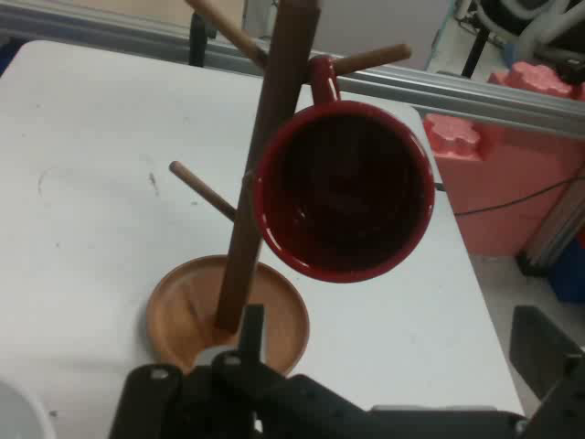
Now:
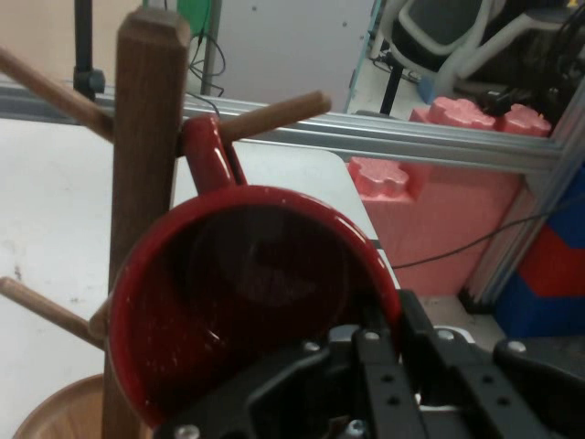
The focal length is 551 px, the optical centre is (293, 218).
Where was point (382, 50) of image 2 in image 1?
[469, 11]
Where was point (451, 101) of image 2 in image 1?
[530, 67]
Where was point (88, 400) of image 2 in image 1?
[206, 271]
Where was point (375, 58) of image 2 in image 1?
[461, 19]
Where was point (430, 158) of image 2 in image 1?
[502, 120]
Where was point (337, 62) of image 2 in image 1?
[422, 22]
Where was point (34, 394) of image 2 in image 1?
[168, 264]
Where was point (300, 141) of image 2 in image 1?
[379, 94]
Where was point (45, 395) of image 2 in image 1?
[175, 266]
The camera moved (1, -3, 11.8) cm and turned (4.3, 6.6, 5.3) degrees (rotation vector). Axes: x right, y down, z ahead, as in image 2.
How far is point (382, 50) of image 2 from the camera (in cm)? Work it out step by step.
In image 1: (469, 11)
Lens distortion: small
Corrected for the turn = (469, 11) rotated by (-4.3, -6.6, -5.3) degrees = (381, 50)
Parallax in x = 381 - 382 = -1 px, too small to triangulate
Depth ~ 278.4 cm
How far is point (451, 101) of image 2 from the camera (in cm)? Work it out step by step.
In image 1: (530, 67)
Lens distortion: small
Corrected for the turn = (530, 67) rotated by (-4.3, -6.6, -5.3) degrees = (443, 99)
Parallax in x = 443 - 451 = -8 px, too small to triangulate
Depth ~ 118.7 cm
